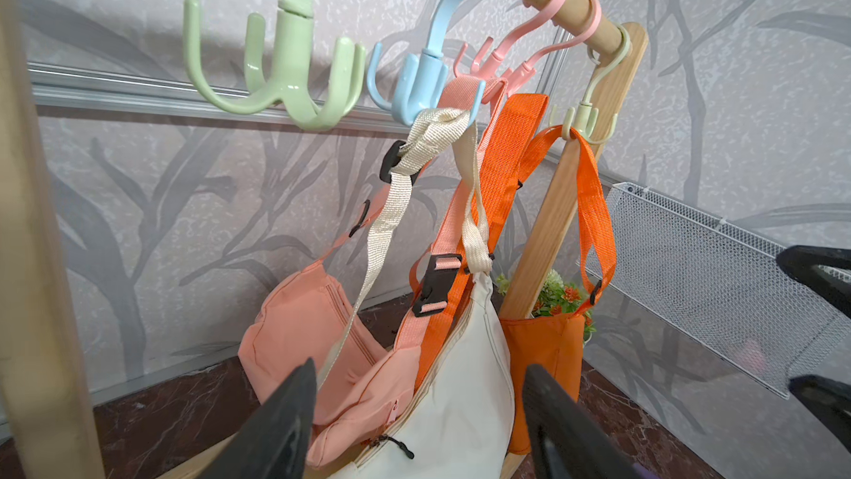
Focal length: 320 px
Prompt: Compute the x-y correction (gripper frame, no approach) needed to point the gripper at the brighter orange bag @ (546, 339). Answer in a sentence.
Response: The alignment correction needed for the brighter orange bag @ (546, 339) in the gripper frame is 165 millimeters to the right and 250 millimeters down.

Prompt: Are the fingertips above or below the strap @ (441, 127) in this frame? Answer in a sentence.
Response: In the frame, the fingertips are below the strap @ (441, 127).

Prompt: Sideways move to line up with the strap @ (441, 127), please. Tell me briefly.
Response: Maybe 14 millimeters to the right.

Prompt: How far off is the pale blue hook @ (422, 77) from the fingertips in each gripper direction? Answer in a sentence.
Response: The move is 3 millimeters to the right, 60 millimeters up and 154 millimeters forward.

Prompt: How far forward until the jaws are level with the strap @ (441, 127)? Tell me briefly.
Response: Roughly 132 millimeters.

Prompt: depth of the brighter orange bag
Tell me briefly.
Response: Roughly 413 millimeters from the viewpoint.

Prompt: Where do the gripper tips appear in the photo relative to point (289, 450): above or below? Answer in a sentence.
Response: In the photo, the gripper tips are above point (289, 450).

